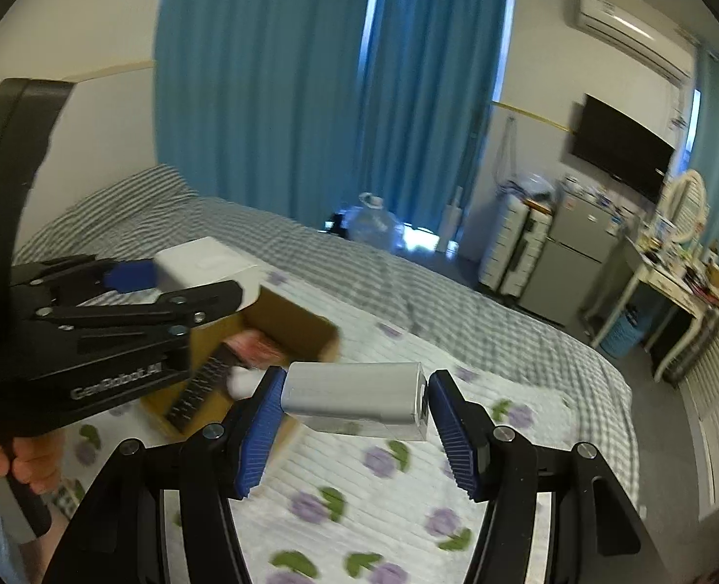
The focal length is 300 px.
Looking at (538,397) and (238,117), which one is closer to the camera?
(538,397)

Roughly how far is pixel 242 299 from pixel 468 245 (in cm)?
220.9

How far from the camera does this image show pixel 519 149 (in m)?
1.620

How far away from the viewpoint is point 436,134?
1.879 metres

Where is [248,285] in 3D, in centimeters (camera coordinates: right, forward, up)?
(-6.5, 16.7, 0.4)

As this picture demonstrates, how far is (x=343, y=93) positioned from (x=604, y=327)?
7.469 feet

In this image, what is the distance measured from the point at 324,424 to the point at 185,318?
0.075 metres

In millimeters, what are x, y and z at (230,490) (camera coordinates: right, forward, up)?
(-34, 61, -52)

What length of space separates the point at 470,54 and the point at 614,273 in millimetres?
1769

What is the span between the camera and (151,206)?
795 mm

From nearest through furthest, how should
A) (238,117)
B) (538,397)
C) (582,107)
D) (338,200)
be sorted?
(538,397) < (238,117) < (582,107) < (338,200)

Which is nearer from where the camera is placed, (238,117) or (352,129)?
(238,117)

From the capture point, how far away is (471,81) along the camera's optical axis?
1568 millimetres

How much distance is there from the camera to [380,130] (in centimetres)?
203.8

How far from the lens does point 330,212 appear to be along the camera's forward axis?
2182 millimetres

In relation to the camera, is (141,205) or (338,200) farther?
(338,200)

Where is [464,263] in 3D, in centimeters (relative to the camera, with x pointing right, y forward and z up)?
(78.2, 215.2, 21.2)

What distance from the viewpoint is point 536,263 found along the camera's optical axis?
1.572 meters

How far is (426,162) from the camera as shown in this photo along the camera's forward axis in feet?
6.615

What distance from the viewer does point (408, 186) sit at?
218.9cm

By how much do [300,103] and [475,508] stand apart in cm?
178.5

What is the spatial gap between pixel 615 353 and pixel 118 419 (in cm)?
232.2

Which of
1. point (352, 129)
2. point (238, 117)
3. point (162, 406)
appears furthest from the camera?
point (352, 129)
